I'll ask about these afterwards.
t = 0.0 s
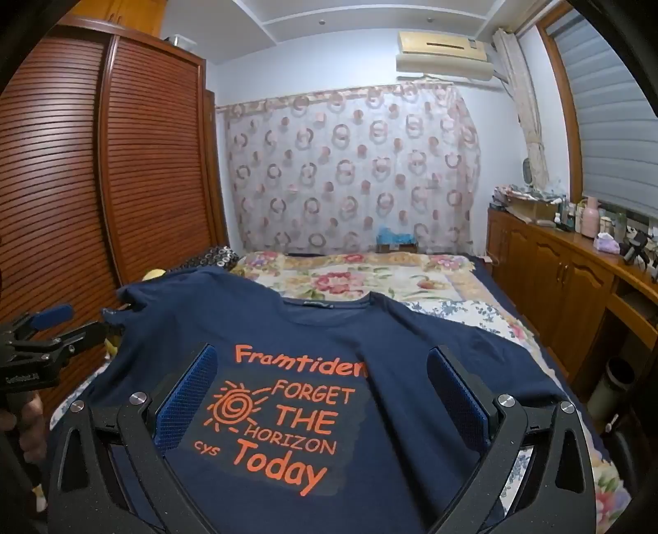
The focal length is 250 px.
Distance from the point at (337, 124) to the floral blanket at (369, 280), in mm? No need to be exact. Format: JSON {"value_mm": 1453}
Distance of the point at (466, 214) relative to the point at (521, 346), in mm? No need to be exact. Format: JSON {"value_mm": 1977}
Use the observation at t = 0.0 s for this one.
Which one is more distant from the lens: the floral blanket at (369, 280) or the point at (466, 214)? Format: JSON {"value": "point at (466, 214)"}
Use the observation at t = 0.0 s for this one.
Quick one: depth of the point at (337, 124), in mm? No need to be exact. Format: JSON {"value_mm": 1890}
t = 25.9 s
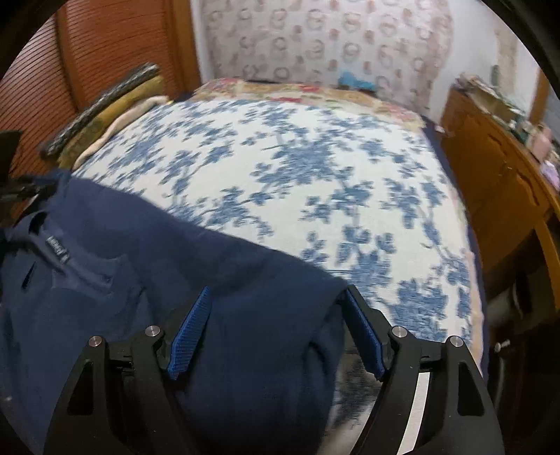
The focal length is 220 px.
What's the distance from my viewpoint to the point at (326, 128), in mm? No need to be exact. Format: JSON {"value_mm": 247}
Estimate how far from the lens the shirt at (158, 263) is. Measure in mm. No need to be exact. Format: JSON {"value_mm": 113}
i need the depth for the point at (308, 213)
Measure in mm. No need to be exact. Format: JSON {"value_mm": 164}
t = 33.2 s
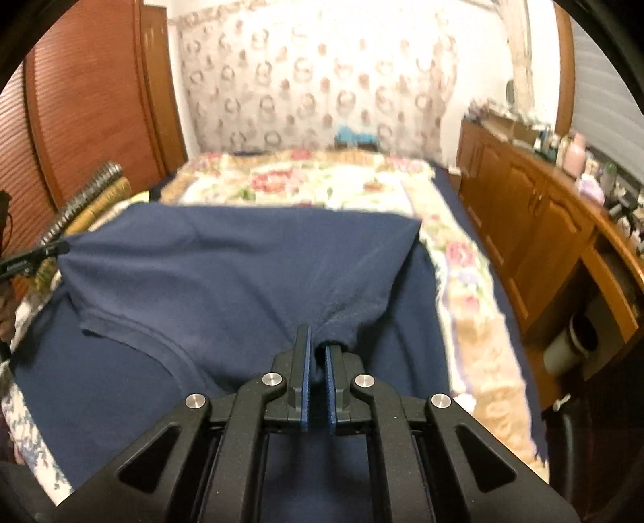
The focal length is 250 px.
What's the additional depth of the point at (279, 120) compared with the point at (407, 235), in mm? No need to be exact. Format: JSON {"value_mm": 1555}
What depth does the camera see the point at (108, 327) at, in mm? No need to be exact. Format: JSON {"value_mm": 189}
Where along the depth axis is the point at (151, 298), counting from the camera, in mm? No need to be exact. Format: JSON {"value_mm": 214}
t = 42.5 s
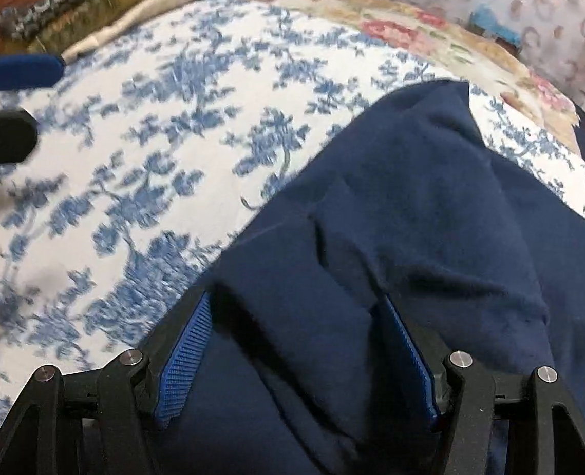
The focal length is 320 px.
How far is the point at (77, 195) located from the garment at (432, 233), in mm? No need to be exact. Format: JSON {"value_mm": 187}
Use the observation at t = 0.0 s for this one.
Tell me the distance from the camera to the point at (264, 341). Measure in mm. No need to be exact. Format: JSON {"value_mm": 381}
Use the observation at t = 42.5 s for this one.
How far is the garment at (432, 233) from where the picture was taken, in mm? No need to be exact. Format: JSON {"value_mm": 118}
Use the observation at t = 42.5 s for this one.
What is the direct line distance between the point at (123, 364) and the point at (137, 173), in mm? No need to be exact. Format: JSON {"value_mm": 126}
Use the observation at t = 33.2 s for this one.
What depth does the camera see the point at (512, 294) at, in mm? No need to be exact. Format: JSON {"value_mm": 1019}
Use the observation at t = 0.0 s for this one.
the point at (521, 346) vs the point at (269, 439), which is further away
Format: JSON {"value": "point at (521, 346)"}
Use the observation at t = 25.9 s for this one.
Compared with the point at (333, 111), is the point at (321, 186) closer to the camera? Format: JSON {"value": true}
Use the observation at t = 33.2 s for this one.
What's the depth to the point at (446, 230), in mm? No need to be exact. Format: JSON {"value_mm": 740}
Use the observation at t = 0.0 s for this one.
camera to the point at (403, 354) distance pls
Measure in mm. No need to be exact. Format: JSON {"value_mm": 322}
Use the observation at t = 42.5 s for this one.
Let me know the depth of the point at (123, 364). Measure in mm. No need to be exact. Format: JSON {"value_mm": 70}
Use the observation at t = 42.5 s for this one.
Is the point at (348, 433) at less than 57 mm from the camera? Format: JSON {"value": false}
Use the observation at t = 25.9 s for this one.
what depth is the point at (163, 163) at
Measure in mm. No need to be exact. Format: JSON {"value_mm": 218}
